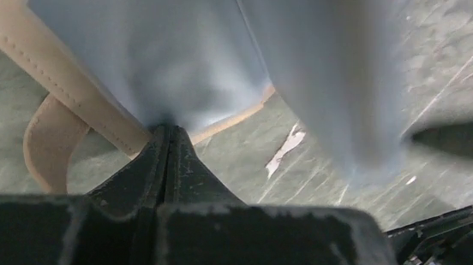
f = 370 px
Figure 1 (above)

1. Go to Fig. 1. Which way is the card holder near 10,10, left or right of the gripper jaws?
The card holder near 10,10 is positioned to the gripper's left.
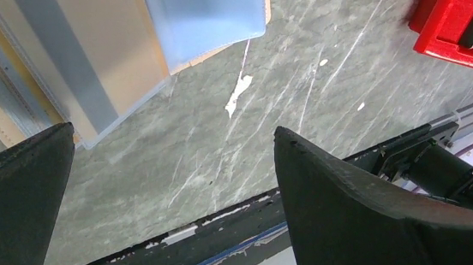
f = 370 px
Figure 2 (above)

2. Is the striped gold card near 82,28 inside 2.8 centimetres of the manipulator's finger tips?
Nope
